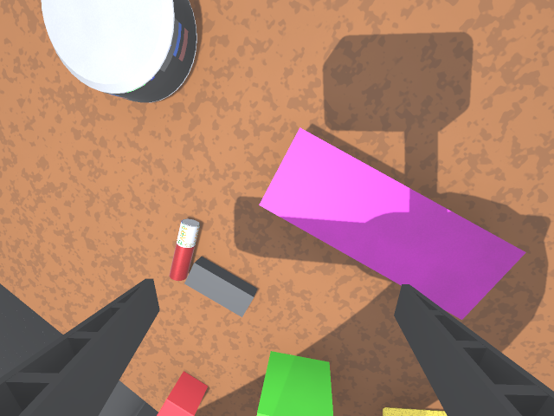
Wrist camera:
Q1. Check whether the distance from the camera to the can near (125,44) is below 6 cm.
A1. no

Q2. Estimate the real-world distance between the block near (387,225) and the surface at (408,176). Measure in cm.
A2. About 4.7 cm, straight-line.

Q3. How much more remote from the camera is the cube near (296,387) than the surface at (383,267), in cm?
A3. Roughly 3.6 cm farther from the camera.

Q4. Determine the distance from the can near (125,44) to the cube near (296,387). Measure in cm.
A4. ~25.5 cm

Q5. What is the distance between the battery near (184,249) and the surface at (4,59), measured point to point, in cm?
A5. About 20.9 cm.

